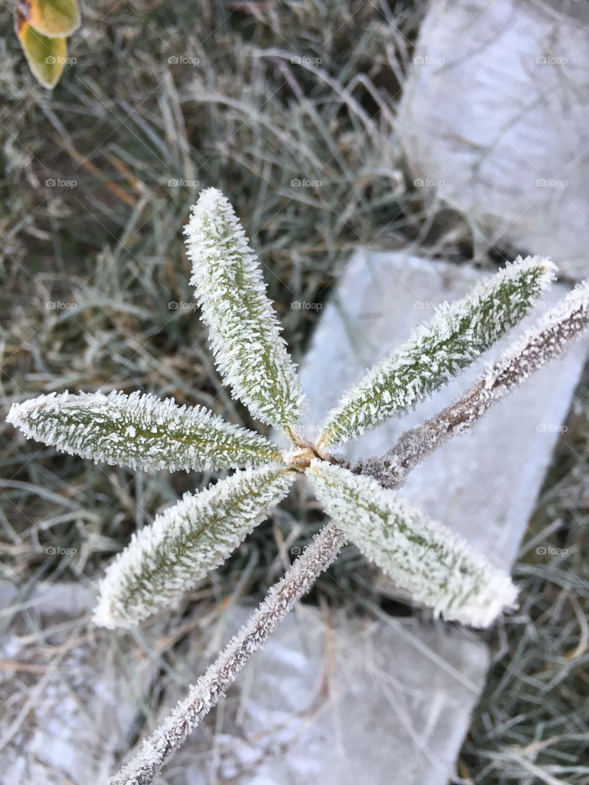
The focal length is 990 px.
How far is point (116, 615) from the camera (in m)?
0.165
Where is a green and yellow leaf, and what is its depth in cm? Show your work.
Position in the image: (42, 53)
Opposite edges: (19, 14), (58, 81)
Size in the image = √((58 − 19)² + (81 − 14)²) = 78 px
Physical size ≈ 2.0 cm
Depth = focal length × physical size / size in the image = 990 × 2.0 / 78 = 25.4 cm
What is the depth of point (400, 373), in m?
0.174
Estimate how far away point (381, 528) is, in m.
0.155
